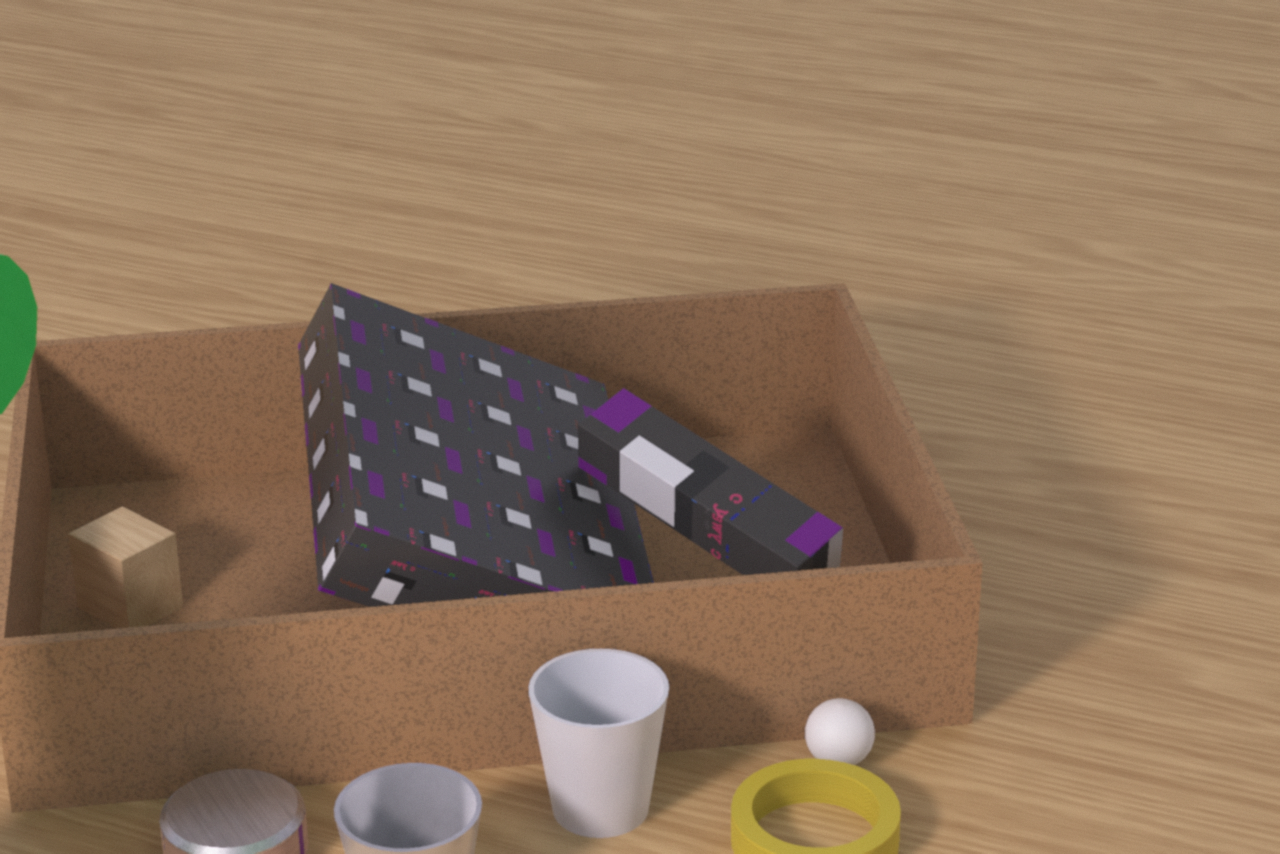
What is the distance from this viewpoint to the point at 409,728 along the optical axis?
1679mm

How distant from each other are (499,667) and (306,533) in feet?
1.067

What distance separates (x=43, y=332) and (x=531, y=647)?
2.426 feet

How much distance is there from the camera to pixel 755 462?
203.1cm

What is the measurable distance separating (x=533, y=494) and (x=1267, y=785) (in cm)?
49.5

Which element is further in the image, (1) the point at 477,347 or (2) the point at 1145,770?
(1) the point at 477,347

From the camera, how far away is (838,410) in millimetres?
2045

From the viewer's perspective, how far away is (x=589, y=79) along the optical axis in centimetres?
271.3

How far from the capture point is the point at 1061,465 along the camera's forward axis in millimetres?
2030

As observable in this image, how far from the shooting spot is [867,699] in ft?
5.640

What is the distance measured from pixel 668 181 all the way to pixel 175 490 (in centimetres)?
66.9

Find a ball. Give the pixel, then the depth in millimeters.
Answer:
(840, 731), 1674 millimeters

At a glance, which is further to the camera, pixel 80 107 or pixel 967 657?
pixel 80 107

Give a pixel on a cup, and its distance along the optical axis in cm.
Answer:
(599, 758), 160.0 cm

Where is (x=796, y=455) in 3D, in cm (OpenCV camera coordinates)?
(11.7, 2.1, 204.0)

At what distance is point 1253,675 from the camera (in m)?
1.786

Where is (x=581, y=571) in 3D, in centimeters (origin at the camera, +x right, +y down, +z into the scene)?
(-3.7, 9.1, 172.0)

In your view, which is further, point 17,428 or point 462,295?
point 462,295

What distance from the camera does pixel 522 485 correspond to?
69.72 inches
